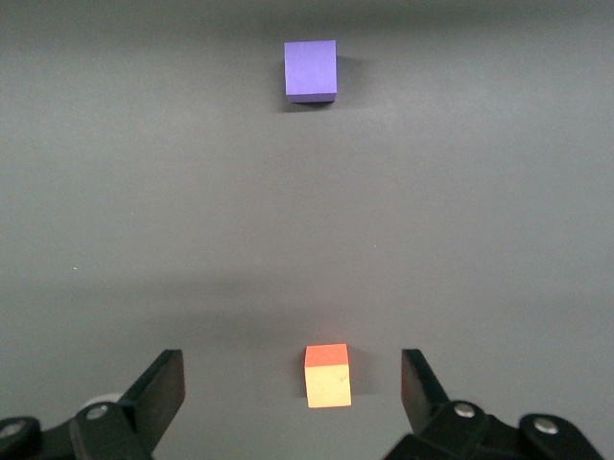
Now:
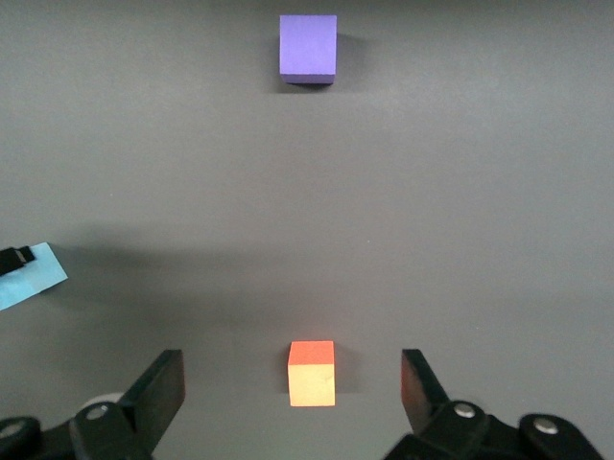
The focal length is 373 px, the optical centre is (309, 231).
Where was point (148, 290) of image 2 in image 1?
[168, 302]
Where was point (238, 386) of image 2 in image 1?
[257, 392]
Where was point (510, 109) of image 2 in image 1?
[500, 116]
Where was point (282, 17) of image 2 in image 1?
[286, 44]
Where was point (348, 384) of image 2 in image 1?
[363, 385]
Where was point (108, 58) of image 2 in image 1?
[128, 89]
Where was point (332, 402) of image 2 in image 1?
[348, 403]
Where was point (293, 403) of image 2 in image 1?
[310, 405]
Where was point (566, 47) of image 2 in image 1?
[547, 57]
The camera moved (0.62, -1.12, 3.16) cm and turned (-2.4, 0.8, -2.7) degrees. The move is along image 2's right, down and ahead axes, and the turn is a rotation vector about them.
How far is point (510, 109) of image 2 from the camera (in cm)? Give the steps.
In image 1: (500, 116)
Lens distortion: small
Corrected for the turn = (500, 116) rotated by (2.4, -0.8, 2.7) degrees = (502, 109)
Shift in x = 502 - 510 = -8 px, too small to triangulate
Depth: about 45.8 cm
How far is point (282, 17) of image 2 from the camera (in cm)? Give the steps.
In image 1: (286, 44)
Lens distortion: small
Corrected for the turn = (286, 44) rotated by (2.4, -0.8, 2.7) degrees = (290, 23)
Shift in x = 290 - 282 = 8 px, too small to triangulate
Depth: about 39.7 cm
